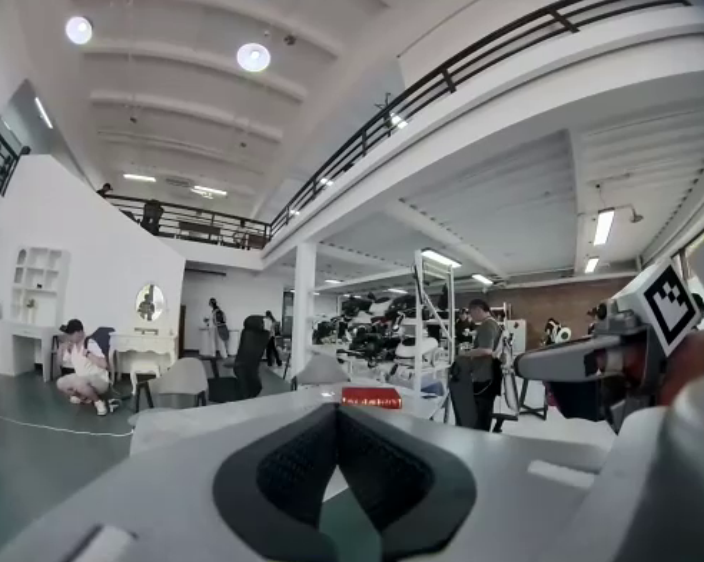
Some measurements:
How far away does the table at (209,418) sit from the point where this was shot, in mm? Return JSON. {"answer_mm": 620}
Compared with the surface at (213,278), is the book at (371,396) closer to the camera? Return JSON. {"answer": true}
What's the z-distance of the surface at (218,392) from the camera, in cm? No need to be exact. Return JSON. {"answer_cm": 160}
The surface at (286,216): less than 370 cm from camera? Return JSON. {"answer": false}
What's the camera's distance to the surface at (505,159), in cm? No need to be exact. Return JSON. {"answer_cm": 181}
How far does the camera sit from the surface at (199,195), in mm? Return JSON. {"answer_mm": 6798}
